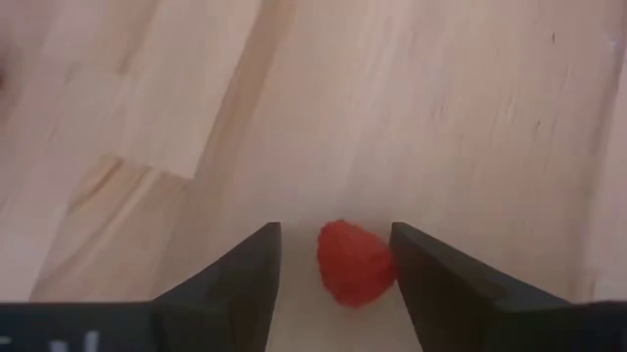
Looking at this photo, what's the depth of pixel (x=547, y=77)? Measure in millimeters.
116
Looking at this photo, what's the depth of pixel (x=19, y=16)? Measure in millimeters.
145
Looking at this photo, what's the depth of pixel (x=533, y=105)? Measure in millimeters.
115
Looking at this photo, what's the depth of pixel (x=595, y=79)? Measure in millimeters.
114
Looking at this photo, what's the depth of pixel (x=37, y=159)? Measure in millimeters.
130
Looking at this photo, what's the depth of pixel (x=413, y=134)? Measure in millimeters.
117
